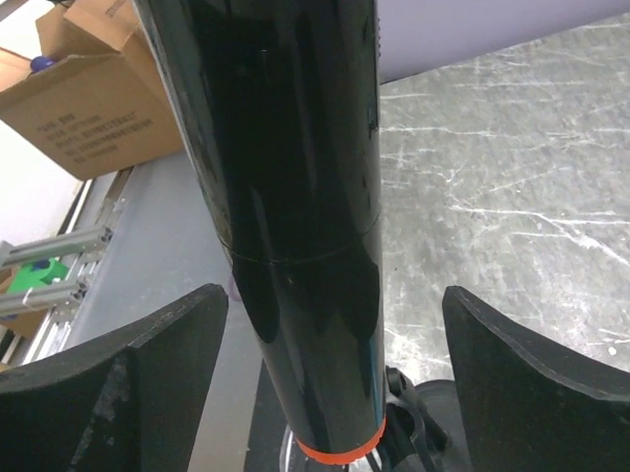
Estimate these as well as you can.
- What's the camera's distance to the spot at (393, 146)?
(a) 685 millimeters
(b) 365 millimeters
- a
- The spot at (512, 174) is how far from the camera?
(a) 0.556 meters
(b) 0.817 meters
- a
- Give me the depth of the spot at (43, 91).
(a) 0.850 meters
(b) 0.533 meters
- a
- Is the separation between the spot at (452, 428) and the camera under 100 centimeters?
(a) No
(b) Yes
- b
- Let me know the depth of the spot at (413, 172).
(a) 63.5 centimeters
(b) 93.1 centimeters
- a
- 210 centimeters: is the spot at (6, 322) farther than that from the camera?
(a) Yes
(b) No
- b
